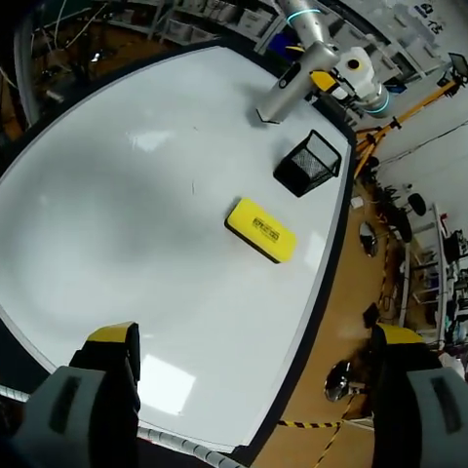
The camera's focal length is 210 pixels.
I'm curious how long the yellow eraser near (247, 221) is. 110mm
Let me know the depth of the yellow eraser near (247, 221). 288mm
